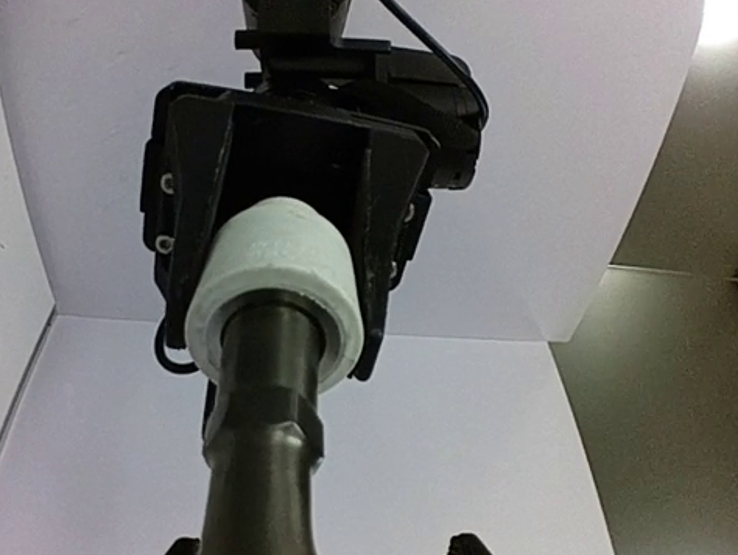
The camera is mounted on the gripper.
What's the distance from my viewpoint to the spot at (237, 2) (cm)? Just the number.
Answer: 57.1
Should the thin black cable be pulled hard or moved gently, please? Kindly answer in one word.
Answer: Gently
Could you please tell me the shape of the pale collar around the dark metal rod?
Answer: Round and ring-like
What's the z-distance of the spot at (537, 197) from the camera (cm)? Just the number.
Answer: 78.6
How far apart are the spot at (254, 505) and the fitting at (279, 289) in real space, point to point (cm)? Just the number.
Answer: 4.6
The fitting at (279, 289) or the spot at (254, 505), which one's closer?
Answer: spot at (254, 505)
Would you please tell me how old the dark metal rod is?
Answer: I'm sorry, but I can't tell the rod's age from this photo.
